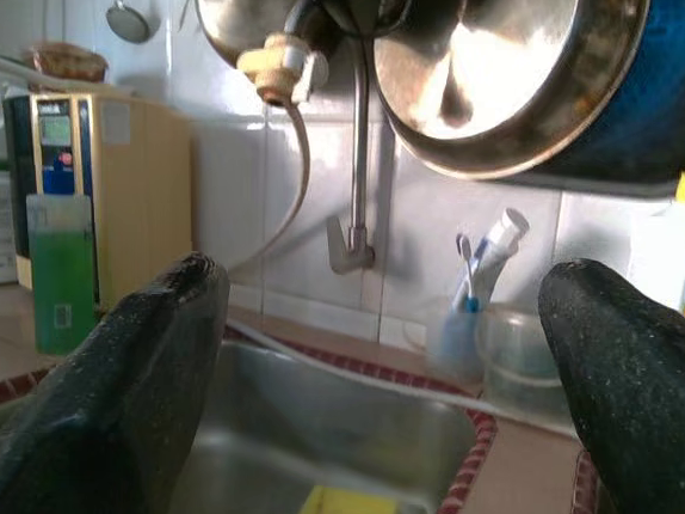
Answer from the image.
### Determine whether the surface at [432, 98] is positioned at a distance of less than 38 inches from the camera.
yes

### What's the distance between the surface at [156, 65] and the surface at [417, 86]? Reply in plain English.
The distance separating the surface at [156, 65] and the surface at [417, 86] is roughly 18.5 inches.

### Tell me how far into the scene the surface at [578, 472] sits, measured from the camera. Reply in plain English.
Along the camera's viewing axis, the surface at [578, 472] is 14.4 inches out.

